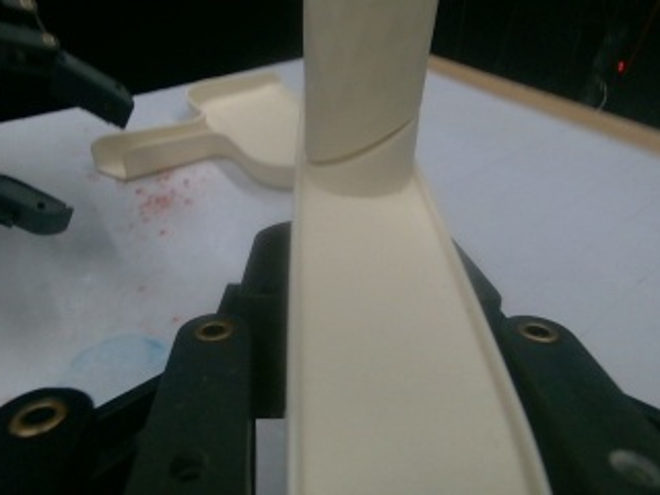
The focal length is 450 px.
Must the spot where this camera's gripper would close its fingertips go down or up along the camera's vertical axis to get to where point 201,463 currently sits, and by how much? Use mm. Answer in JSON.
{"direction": "down", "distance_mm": 18}

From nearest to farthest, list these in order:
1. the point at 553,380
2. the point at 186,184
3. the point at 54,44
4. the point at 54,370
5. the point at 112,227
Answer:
the point at 553,380 → the point at 54,370 → the point at 54,44 → the point at 112,227 → the point at 186,184

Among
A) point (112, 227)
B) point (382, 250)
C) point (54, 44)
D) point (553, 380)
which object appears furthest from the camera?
point (112, 227)

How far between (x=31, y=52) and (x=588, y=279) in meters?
0.29

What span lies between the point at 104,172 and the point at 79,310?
127mm

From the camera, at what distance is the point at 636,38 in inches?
61.43

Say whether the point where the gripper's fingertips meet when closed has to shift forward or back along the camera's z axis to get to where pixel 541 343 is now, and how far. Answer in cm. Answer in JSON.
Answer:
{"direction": "back", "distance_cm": 4.2}

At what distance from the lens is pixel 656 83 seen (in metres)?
1.53

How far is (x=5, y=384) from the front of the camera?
173 millimetres

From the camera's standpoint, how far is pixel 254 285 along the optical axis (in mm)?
85

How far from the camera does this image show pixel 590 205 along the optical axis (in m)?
0.29

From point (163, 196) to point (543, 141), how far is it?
0.29 meters

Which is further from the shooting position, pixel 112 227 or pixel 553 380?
pixel 112 227

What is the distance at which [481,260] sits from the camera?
9.54 inches

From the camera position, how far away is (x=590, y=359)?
6.8 cm

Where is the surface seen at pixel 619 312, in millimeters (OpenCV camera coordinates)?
(137, 31, 216)

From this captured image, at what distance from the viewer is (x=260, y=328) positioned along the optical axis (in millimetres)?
79

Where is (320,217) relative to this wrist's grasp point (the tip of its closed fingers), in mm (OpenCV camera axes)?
(-6, -13, -17)

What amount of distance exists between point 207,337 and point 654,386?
0.636ft

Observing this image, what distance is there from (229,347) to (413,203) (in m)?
0.05

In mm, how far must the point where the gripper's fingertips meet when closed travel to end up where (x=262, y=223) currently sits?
155

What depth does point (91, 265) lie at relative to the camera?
229mm

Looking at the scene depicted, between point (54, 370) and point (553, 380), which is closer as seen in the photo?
point (553, 380)

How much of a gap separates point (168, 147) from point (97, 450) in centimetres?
26.2

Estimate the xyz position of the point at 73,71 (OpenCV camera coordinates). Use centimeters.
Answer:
(-12.5, -8.6, 21.1)

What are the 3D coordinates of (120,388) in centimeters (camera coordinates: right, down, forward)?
(-8.3, 5.6, 17.4)

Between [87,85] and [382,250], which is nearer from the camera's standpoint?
[382,250]
